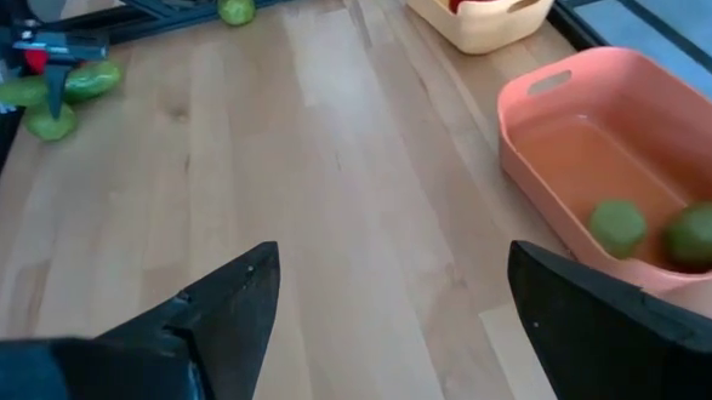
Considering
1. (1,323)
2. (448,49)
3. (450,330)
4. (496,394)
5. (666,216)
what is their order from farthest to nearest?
(448,49), (1,323), (666,216), (450,330), (496,394)

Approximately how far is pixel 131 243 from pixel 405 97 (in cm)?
33.2

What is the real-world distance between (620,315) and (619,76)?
1.233ft

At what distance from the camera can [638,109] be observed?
0.354 metres

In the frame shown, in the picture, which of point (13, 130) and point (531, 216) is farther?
point (13, 130)

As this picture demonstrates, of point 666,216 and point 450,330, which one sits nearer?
point 450,330

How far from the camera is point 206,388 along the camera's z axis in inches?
2.57

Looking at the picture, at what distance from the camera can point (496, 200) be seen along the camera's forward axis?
366 mm

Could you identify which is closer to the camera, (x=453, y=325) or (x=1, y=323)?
(x=453, y=325)

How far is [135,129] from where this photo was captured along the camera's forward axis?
0.486 meters

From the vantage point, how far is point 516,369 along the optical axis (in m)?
0.286

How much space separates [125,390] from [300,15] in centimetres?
62.1

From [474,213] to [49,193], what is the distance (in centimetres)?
46.5

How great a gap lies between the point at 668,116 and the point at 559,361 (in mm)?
349

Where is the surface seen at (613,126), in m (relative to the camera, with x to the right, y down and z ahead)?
(0.253, -0.072, 0.383)

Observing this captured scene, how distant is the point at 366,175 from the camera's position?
1.318 ft

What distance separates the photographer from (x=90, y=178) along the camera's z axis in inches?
17.62

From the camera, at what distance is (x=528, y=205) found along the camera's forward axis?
35.9 cm

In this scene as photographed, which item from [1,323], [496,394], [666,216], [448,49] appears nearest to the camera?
[496,394]

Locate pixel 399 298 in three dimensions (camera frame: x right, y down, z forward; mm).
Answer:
(36, 81, 326)

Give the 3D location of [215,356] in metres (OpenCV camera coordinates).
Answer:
(-0.024, 0.027, 0.068)

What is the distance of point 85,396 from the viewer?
0.132 feet

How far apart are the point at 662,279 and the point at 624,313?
23.0 cm
